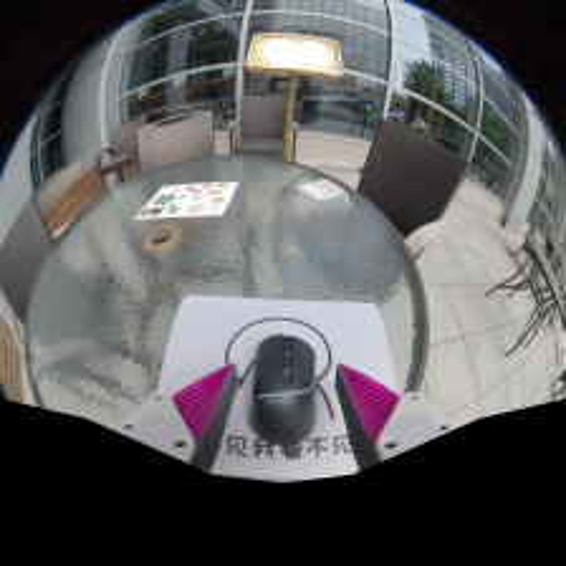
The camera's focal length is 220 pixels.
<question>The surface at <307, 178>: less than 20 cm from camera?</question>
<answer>no</answer>
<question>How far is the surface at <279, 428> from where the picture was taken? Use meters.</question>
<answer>0.158 m</answer>
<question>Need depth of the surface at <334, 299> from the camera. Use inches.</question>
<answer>11.5 in</answer>
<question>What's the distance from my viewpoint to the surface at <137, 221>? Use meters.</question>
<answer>0.393 m</answer>
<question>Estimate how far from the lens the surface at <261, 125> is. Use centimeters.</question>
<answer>192.9 cm</answer>
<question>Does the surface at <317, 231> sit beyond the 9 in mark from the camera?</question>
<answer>yes</answer>
